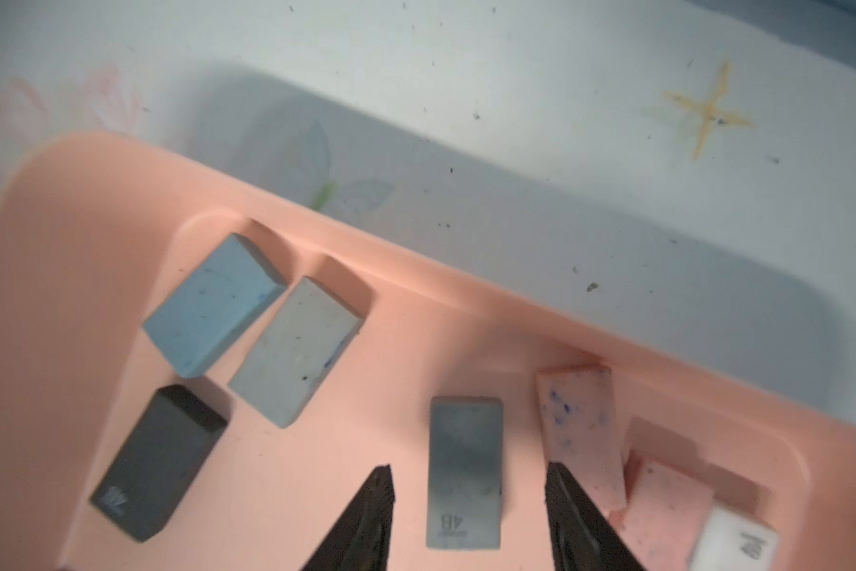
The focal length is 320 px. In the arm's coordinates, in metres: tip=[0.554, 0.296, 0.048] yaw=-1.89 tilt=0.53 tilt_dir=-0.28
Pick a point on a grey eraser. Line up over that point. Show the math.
Grey eraser: pixel (464, 446)
Spot straight below the gripper: (462, 454)
Offset right in the picture ≈ 0.001 m
Offset up in the picture ≈ 0.003 m
Picture right, in the arm's axes = (cos(yaw), sin(yaw)) = (cos(-1.89), sin(-1.89)) = (-0.314, -0.949)
Picture up, in the arm's axes = (-sin(yaw), cos(yaw)) = (0.949, -0.314)
Move = offset right * picture right + offset up * picture up = 0.001 * (-0.314, -0.949) + 0.003 * (0.949, -0.314) = (0.003, -0.002) m
Goal = tip + move = (0.554, 0.296) + (0.003, -0.002) = (0.557, 0.294) m
Length of the move = sqrt(0.003^2 + (-0.002)^2) = 0.004 m
Lined up before moving (within 0.02 m)? 0.004 < 0.02, so yes
